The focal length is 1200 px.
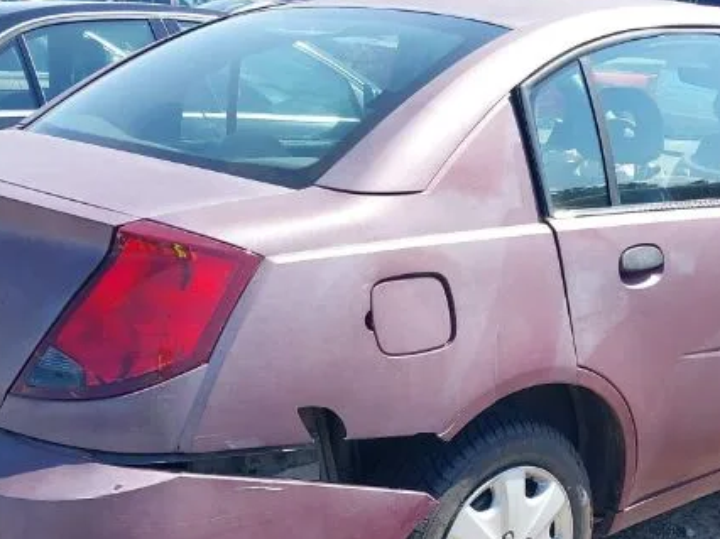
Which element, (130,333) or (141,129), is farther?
(141,129)

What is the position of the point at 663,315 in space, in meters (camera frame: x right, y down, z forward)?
(0.76, 0.11, 2.98)

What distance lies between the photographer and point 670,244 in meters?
3.02

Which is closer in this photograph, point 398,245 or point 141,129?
point 398,245

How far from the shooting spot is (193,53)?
11.3ft

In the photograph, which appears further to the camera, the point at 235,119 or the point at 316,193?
the point at 235,119

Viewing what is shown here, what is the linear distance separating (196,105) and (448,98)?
2.39 ft

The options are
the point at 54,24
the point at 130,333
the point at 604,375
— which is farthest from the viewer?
the point at 54,24

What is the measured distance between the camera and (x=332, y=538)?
2360mm

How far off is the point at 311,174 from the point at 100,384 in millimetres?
657

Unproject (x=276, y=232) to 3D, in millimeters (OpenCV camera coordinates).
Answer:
(-159, -70, 2317)

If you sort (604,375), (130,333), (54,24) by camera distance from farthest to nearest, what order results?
1. (54,24)
2. (604,375)
3. (130,333)

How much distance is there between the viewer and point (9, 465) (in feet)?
7.30

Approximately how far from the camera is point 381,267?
7.88 ft

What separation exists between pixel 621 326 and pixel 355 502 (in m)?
0.88

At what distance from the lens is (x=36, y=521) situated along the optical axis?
2.14 meters

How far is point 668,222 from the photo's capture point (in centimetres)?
304

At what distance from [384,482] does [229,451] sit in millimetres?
430

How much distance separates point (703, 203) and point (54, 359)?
70.6 inches

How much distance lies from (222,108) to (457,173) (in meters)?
0.75

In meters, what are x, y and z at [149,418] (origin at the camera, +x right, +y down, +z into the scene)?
(-0.38, 0.27, 2.20)

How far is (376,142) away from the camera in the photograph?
8.59 ft

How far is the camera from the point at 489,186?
8.78 feet
